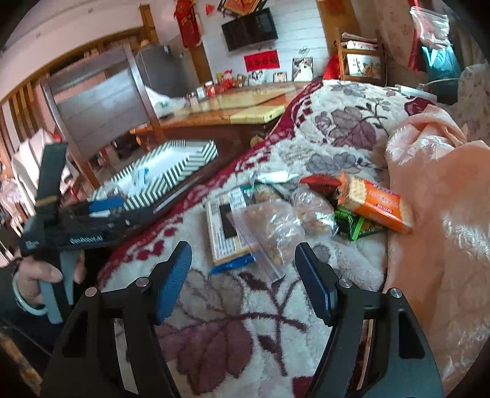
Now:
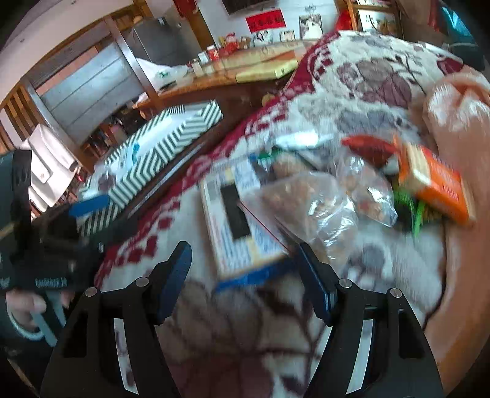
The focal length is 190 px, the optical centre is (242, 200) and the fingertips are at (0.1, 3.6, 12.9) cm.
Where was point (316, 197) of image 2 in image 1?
[277, 214]
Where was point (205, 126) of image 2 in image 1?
[203, 162]
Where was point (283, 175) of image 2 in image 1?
[260, 200]
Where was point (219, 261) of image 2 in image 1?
[214, 251]
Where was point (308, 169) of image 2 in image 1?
[278, 197]
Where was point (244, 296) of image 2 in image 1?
[231, 277]
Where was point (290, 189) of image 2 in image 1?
[262, 209]
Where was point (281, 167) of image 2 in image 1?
[259, 195]
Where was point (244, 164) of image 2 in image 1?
[237, 191]
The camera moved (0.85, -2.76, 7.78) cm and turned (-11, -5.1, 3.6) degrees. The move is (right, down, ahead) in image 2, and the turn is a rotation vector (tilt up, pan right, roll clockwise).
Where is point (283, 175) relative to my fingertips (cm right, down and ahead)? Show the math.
Same point in image 1: (260, 200)
Lens distortion: small
Corrected for the turn = (260, 200) rotated by (11, 5.1, -3.6) degrees = (277, 161)
Parallax in y = 161 - 175 = -14 px
Pixels from centre = 161 - 200 = -39 px
Depth = (focal length × move down - pixels from centre × move ahead) / parallax = (190 × (-2.76) - (-39) × 7.78) / (-14) = (-524.4 - (-303.42)) / (-14) = -220.98 / (-14) = 15.8 cm
Right of the camera = (x - centre x) × depth / focal length = (283 - 242) × 15.8 / 190 = 3.4 cm
Down from the camera = (y - centre y) × depth / focal length = (175 - 200) × 15.8 / 190 = -2.1 cm
From the fingertips = (right, down, depth) - fingertips = (3.4, -2.1, 15.8) - (0.1, 3.6, 12.9) = (3.3, -5.7, 2.9) cm
Would closing now pinch that exact spot? no
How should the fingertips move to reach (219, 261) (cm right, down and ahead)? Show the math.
Same point in image 1: (214, 251)
Lens distortion: small
Corrected for the turn = (214, 251) rotated by (11, 5.1, -3.6) degrees = (234, 214)
Parallax in y = 214 - 261 = -47 px
Pixels from centre = 214 - 200 = 14 px
Depth = (focal length × move down - pixels from centre × move ahead) / parallax = (190 × (-2.76) - 14 × 7.78) / (-47) = (-524.4 - 108.92) / (-47) = -633.32 / (-47) = 13.5 cm
Right of the camera ≈ -1.7 cm
Down from the camera ≈ 4.5 cm
From the fingertips = (right, down, depth) - fingertips = (-1.7, 4.5, 13.5) - (0.1, 3.6, 12.9) = (-1.8, 0.9, 0.6) cm
Would closing now pinch that exact spot? yes
